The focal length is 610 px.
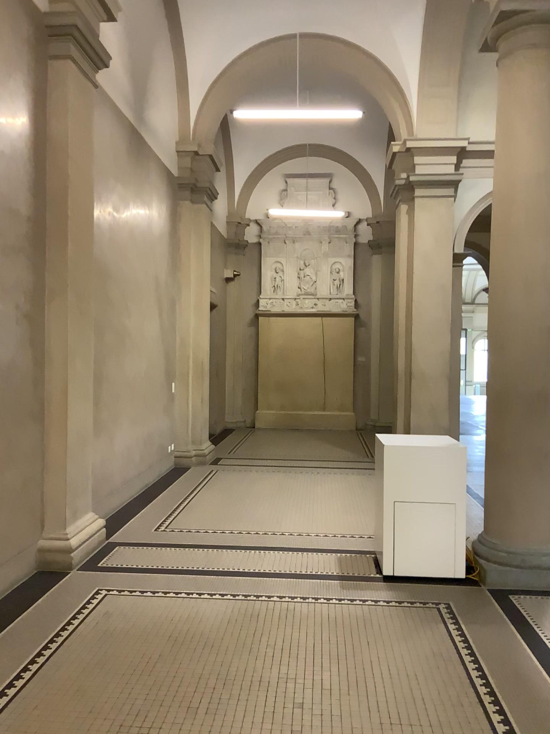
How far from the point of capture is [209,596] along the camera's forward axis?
411cm

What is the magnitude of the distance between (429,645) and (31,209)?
3952 mm

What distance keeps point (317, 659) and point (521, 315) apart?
273cm

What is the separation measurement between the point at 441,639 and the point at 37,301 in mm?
3557

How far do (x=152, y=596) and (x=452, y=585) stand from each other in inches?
84.5

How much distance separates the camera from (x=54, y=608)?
388 cm

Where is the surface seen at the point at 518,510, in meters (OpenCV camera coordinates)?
(1.79, 1.11, 4.47)

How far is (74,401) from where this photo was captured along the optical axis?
4812 millimetres

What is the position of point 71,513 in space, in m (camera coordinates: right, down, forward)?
(-1.60, 1.22, 4.83)

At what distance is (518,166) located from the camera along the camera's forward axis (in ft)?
14.9

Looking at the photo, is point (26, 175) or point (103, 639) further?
point (26, 175)

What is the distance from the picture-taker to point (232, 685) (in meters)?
3.02

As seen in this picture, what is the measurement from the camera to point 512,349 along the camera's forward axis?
451 centimetres

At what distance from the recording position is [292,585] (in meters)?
4.32

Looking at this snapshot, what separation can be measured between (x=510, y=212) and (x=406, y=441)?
1.87 m

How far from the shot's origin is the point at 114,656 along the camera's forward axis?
3.28m

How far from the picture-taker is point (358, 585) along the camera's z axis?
436cm

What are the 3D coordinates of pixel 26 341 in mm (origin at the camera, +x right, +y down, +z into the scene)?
(-1783, -128, 4387)

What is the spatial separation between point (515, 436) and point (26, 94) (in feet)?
14.2
